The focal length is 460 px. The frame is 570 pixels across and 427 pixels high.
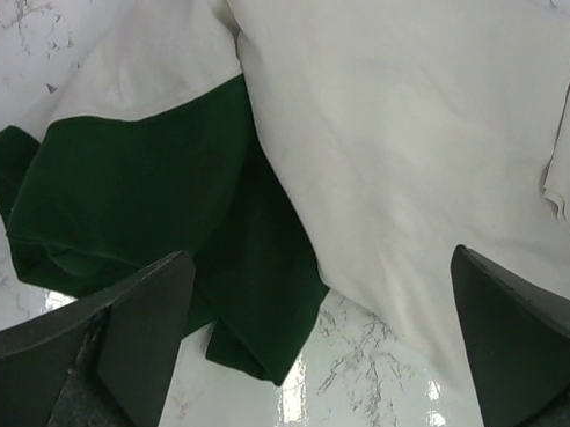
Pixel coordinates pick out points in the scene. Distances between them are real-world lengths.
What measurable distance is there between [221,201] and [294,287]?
0.221ft

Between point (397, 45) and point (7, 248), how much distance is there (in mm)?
290

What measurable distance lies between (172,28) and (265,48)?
51 mm

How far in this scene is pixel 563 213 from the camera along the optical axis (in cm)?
37.4

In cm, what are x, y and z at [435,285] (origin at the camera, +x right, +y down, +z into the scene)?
(11.3, 5.4, 33.3)

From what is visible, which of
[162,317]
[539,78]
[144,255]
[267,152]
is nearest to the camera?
[162,317]

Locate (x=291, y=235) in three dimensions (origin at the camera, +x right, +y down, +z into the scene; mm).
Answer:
(4, 13, 278)

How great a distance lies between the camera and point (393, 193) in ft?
1.08

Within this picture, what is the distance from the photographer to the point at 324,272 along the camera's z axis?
0.27 m

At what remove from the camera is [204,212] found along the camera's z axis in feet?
0.81

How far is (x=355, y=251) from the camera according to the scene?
30.1 centimetres

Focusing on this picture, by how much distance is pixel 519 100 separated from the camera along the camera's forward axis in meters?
0.37

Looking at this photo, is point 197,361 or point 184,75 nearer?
point 184,75

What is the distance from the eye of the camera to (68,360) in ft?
0.27

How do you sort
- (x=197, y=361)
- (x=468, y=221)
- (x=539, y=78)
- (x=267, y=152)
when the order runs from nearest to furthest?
(x=267, y=152) < (x=197, y=361) < (x=468, y=221) < (x=539, y=78)

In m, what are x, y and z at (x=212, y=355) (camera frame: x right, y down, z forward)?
(-0.043, 0.086, 0.279)

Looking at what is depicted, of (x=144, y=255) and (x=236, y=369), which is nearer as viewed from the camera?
(x=144, y=255)

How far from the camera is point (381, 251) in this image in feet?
1.05

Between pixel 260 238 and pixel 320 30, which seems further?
pixel 320 30

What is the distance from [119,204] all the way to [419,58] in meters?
0.24

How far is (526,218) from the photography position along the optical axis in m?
0.36

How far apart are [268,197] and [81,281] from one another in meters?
0.11

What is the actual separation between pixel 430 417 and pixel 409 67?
0.26 metres
